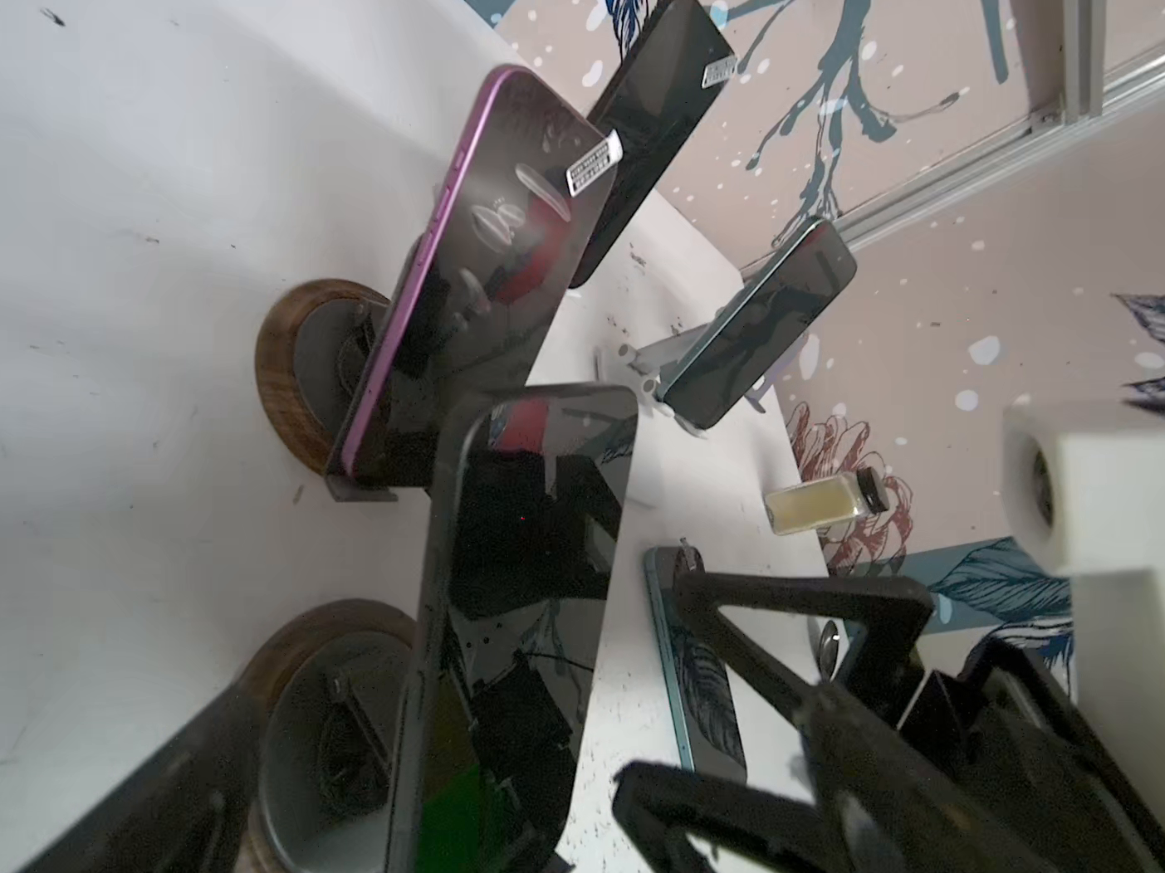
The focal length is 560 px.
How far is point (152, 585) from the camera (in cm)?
17.4
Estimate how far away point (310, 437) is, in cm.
22.3
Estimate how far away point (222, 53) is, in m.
0.265
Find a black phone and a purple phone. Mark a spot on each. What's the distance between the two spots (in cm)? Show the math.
Black phone: at (810, 268), depth ≈ 35.4 cm
Purple phone: at (490, 268), depth ≈ 20.1 cm
Gap in the image plane ≈ 19.5 cm
Depth gap = 35.4 − 20.1 = 15.3 cm
Total distance = √(gap in the image plane² + depth gap²) = √(19.5² + 15.3²) = 24.8 cm
